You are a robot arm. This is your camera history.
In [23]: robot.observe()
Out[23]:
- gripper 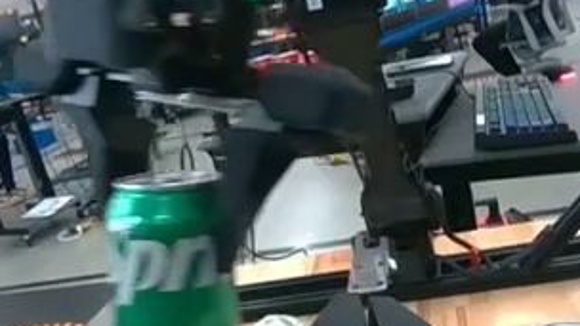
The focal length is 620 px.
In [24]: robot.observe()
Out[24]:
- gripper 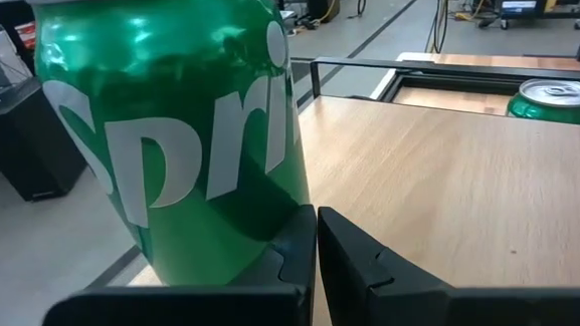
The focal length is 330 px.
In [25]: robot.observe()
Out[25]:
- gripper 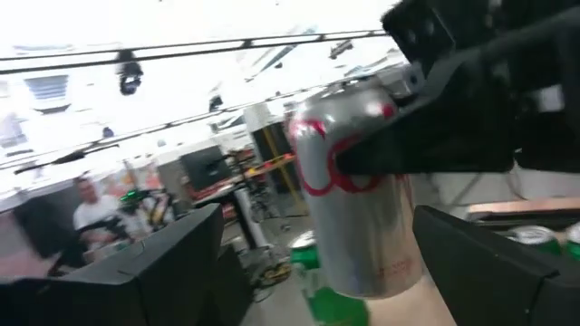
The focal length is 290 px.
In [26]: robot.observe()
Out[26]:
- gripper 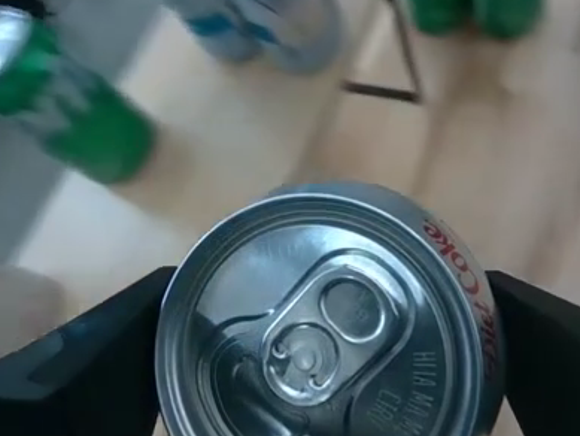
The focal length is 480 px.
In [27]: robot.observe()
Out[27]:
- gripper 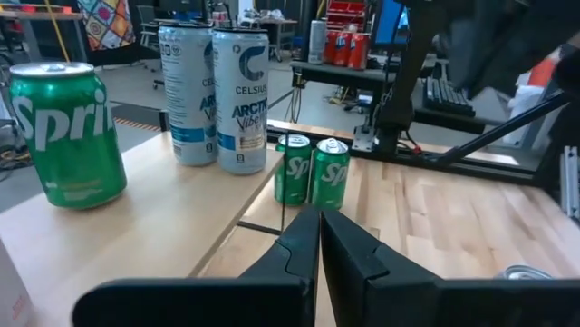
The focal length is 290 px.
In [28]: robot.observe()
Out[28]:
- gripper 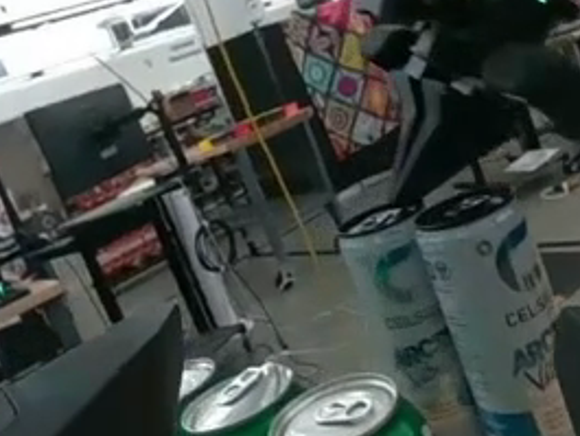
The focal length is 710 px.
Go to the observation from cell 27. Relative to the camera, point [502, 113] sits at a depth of 0.98 meters.
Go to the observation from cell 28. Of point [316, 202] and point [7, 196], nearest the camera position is point [7, 196].
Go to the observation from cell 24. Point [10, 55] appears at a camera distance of 2.45 meters.
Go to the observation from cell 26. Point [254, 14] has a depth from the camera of 0.28 meters.
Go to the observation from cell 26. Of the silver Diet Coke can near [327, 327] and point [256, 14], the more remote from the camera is point [256, 14].
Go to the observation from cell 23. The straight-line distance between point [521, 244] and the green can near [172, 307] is 0.57 meters.
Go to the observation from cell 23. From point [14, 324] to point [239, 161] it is 3.05 meters.
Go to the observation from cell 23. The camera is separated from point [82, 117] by 0.32 meters.
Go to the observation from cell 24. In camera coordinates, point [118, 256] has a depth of 1.46 meters.
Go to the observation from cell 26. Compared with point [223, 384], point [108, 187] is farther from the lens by 0.28 meters.
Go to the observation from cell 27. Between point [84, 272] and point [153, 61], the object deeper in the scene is point [153, 61].
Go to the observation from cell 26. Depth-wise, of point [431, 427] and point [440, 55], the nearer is point [431, 427].
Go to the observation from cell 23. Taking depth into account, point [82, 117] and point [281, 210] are 3.35 meters apart.
